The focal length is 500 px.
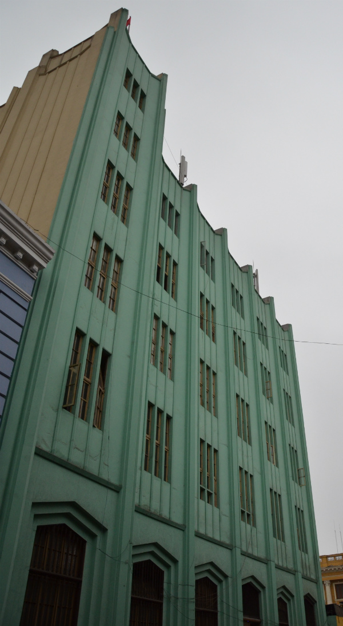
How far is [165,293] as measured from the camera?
20.5 metres

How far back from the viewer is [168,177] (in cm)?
2383

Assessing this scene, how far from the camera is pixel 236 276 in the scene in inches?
1181

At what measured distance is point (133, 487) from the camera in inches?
568

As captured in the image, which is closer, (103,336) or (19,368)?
(19,368)

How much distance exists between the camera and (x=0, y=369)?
11164mm

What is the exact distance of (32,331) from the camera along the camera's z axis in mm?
12766

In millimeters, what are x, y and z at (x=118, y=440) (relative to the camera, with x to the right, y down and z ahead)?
(-1597, 3800, 14789)

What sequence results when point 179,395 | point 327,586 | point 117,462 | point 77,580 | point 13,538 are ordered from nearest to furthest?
point 13,538 < point 77,580 < point 117,462 < point 179,395 < point 327,586

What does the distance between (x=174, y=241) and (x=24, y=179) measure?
7729mm

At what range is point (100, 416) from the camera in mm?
14664

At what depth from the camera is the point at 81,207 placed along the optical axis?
1602 cm

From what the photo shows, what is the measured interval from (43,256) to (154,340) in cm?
677

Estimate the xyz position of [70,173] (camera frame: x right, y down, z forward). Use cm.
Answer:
(-332, -459, 1627)

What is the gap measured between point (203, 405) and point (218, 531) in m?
4.94

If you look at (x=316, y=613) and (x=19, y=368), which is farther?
(x=316, y=613)

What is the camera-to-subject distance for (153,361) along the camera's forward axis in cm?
1831

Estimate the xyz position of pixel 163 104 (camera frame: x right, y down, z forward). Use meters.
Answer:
(-0.37, -10.01, 23.78)

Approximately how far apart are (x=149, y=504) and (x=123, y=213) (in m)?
10.5

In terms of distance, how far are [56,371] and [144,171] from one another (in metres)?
11.1

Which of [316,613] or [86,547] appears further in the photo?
[316,613]

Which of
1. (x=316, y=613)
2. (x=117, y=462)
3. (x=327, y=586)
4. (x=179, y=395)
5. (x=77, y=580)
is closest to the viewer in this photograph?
(x=77, y=580)

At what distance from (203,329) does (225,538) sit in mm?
8982
